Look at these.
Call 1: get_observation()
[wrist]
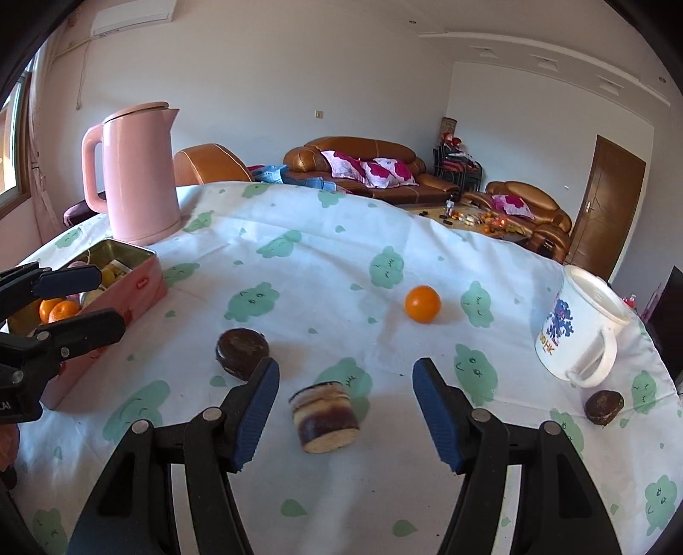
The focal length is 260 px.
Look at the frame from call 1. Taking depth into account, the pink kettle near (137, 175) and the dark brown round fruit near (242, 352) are 34 centimeters apart.
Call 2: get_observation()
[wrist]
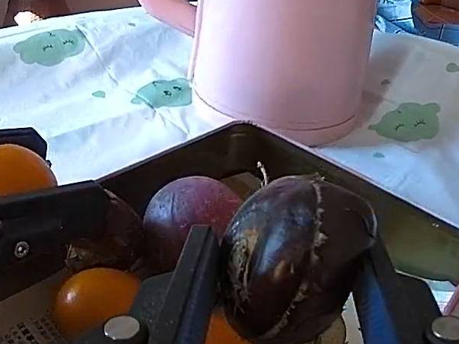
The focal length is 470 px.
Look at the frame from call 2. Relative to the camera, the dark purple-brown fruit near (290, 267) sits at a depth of 10 centimeters.
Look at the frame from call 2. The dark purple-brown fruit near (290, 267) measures 3 centimeters across.
